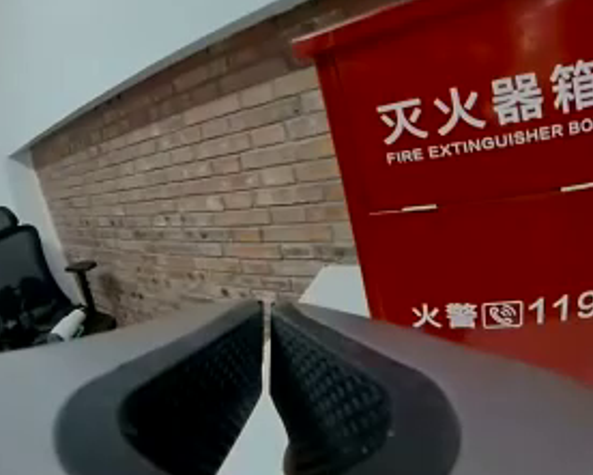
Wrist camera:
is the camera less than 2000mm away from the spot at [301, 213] Yes
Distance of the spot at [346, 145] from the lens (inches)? 14.3
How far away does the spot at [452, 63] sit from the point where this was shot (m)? 0.269
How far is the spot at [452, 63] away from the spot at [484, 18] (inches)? 2.1
